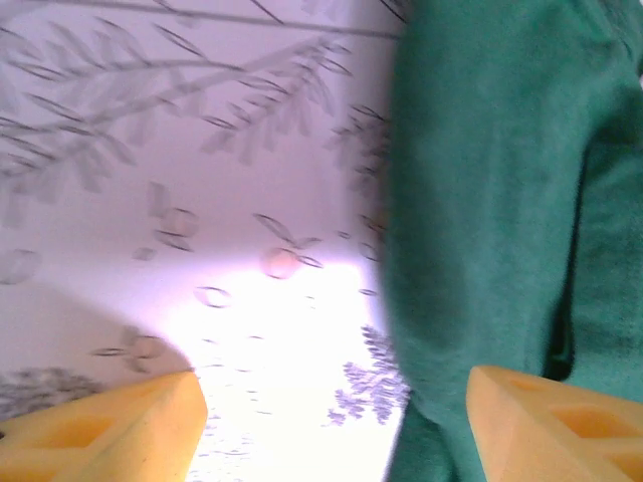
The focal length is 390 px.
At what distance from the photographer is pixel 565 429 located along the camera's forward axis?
0.06 meters

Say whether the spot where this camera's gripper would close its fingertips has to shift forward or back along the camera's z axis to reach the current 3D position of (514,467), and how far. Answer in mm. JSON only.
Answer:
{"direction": "back", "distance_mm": 22}

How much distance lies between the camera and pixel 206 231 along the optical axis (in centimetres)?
8.9

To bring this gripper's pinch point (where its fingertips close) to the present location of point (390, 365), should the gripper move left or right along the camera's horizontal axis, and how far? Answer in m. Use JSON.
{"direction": "right", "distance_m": 0.019}

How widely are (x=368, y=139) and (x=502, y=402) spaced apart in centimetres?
7.0

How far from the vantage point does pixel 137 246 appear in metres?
0.08

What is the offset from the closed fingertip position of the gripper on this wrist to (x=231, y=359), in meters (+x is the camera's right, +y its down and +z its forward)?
(-0.025, -0.005, 0.003)

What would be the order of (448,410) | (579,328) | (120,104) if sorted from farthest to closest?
(579,328)
(448,410)
(120,104)

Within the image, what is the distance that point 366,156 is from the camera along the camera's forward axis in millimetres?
107

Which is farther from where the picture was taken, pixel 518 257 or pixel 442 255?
pixel 518 257

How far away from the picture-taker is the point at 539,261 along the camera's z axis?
142 mm

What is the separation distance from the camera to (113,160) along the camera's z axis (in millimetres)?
77

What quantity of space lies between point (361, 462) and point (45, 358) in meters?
0.10

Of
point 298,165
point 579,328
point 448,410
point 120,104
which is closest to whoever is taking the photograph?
point 120,104

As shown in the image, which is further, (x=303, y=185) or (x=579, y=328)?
(x=579, y=328)

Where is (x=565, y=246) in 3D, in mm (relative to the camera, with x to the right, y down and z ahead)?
(93, 2, 150)

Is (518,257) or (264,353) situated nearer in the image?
(264,353)

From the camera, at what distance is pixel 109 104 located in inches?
2.97

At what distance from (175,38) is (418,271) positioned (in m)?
0.08

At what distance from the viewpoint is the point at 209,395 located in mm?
95

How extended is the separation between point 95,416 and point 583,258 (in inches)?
6.58

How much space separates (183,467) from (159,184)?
0.203 feet

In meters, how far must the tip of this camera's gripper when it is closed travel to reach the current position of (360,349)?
0.03

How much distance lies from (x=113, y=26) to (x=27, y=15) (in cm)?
1.3

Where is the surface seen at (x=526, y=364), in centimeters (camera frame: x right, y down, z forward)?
(8.0, 4.9, 15.4)

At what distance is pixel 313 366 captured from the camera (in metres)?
0.11

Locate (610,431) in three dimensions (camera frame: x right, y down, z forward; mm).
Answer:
(50, 33, 67)
